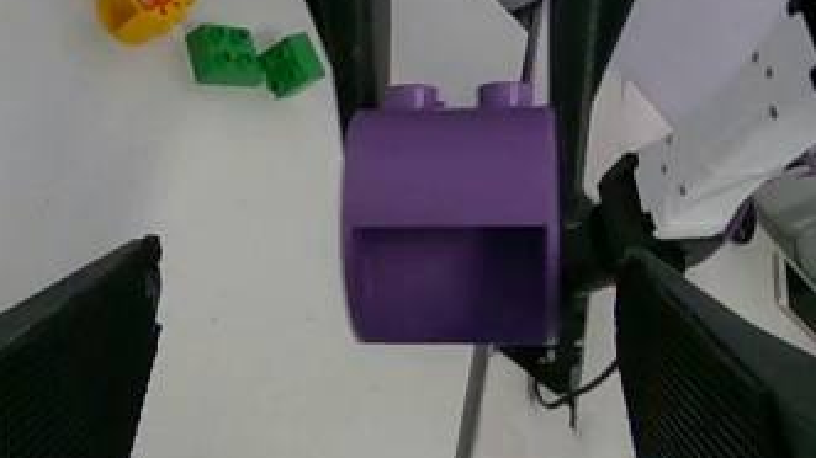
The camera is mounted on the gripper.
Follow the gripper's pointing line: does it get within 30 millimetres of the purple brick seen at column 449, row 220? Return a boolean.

true

